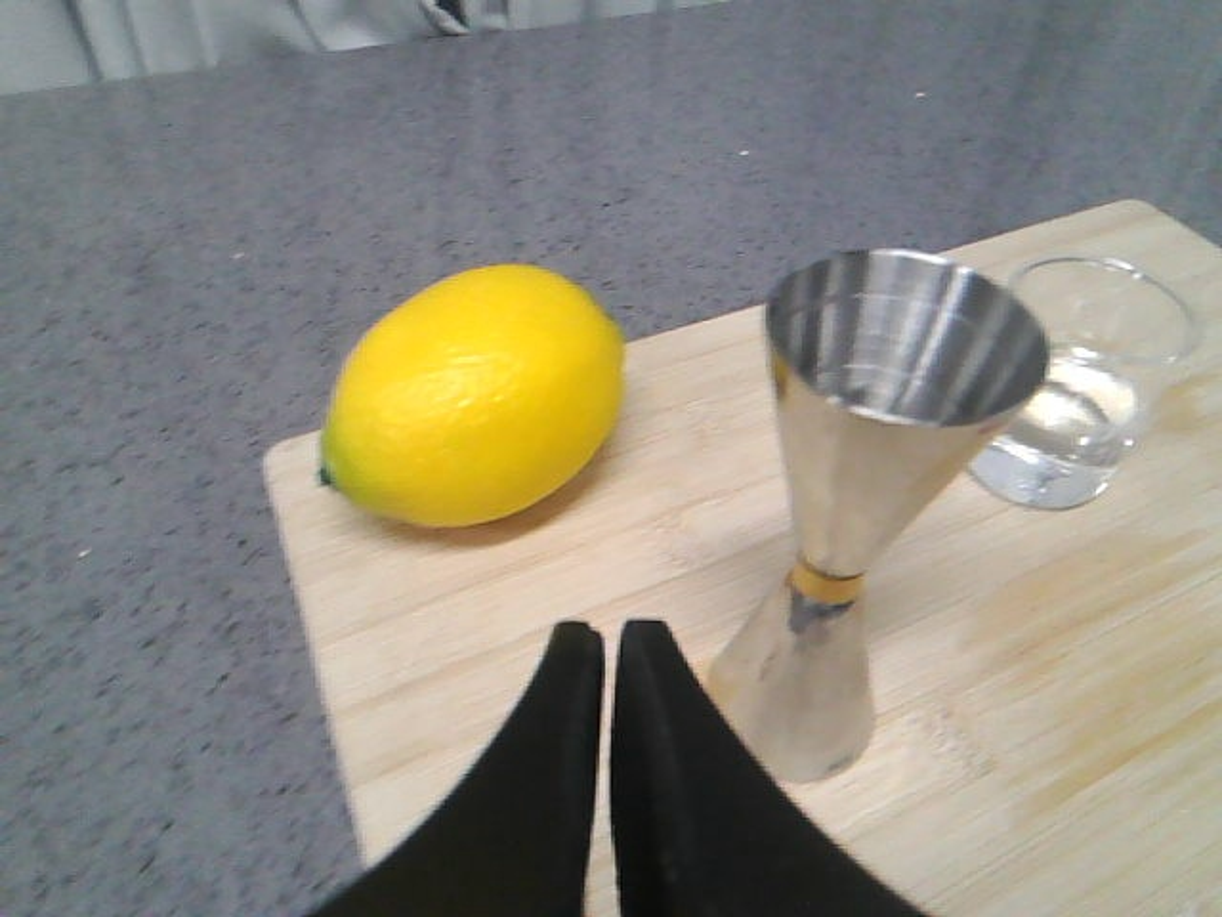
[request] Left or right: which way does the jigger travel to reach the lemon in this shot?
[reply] left
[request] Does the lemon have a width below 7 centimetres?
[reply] no
